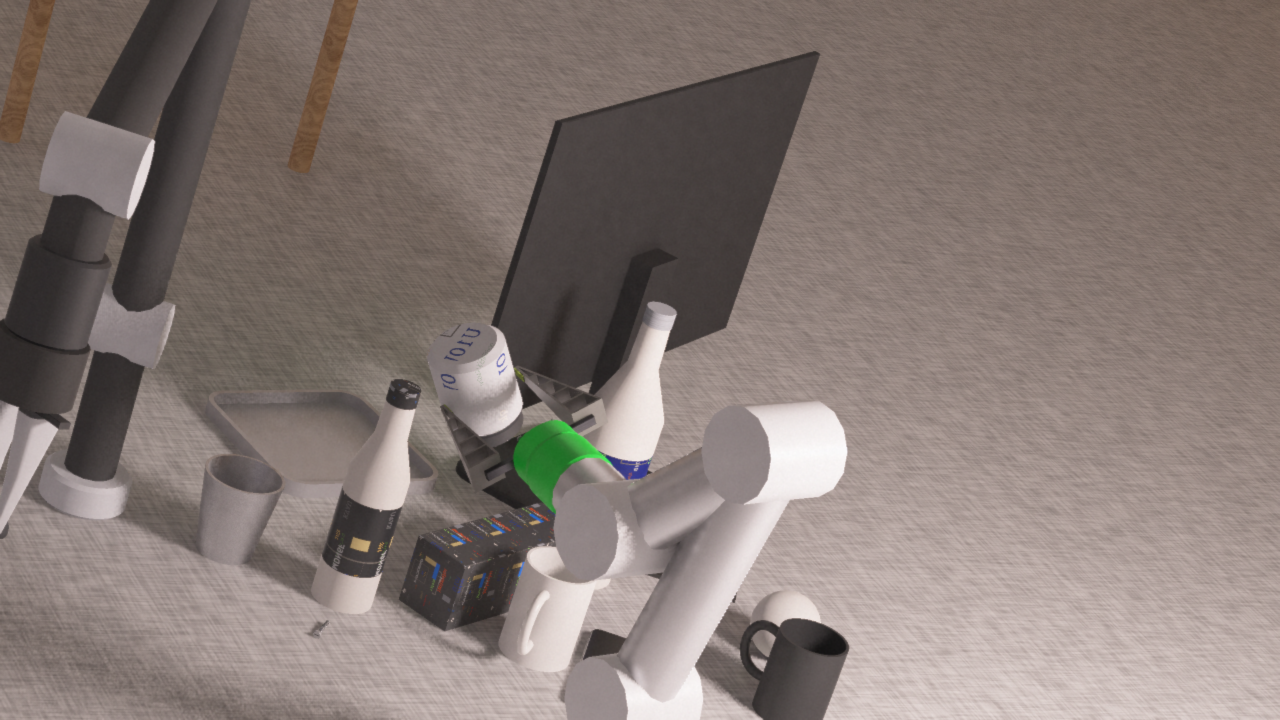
How far does the bottle seen at column 368, row 508 lie from the point of view of this shot in feet?
10.7
Let me know the depth of the box seen at column 474, row 566. Use feet.
10.9
Which has the larger depth value, the monitor seen at column 642, row 227 or the point at column 148, row 31?
monitor seen at column 642, row 227
does the point at column 512, row 657 sit closer to the lens than the point at column 1194, row 604 does
(yes/no)
yes
Let me know the depth of the mug seen at column 545, row 613. Use feet.
10.8
what is the distance from camera to the point at column 12, row 105 minus the distance to the point at column 94, row 160
Use feet.
4.7
Which of these is closer to the viewer: the point at column 1200, row 311 or the point at column 744, row 146?
point at column 744, row 146
